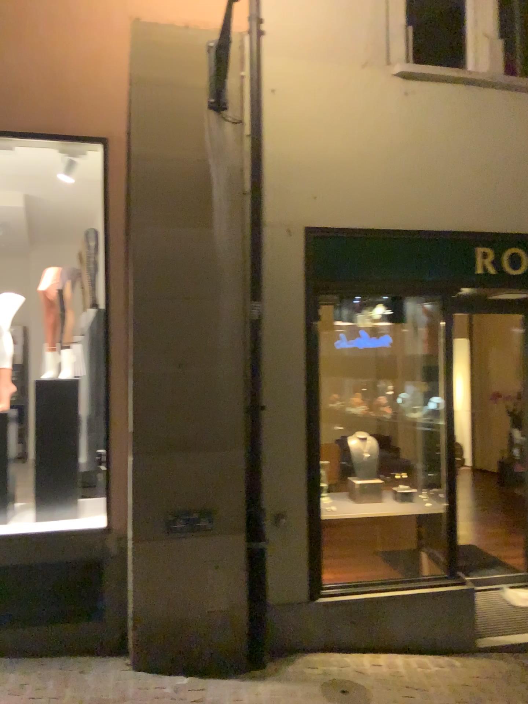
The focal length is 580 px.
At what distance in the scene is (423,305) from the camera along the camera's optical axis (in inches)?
164

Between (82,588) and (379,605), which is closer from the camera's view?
(82,588)

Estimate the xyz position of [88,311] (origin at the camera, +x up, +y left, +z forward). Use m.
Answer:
(0.23, 1.19, 3.97)

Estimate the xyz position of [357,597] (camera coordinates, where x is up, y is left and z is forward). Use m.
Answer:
(-1.69, -0.63, 3.91)

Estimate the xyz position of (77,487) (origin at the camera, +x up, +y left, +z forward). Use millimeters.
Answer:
(-920, 1201, 3773)

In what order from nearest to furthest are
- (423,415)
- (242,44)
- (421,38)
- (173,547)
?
(173,547), (242,44), (421,38), (423,415)

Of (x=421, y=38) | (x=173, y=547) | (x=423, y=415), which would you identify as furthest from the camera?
(x=423, y=415)

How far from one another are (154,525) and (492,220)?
3.10 metres

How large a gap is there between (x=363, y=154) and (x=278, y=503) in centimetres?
242

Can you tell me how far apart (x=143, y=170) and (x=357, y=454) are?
254 cm

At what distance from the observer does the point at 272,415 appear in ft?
12.6

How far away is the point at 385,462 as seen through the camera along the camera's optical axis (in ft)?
15.5

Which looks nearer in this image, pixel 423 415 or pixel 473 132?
pixel 473 132

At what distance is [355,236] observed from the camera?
3.97 m

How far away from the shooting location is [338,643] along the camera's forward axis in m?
3.86

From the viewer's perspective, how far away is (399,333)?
4.84m

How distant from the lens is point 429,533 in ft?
14.7

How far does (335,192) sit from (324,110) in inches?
22.0

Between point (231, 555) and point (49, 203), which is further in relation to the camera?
point (49, 203)

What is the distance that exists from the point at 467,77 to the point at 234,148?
1.81 m

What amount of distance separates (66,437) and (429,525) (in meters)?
2.73

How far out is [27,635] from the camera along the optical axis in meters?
3.43

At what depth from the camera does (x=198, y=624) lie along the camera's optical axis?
11.4 ft
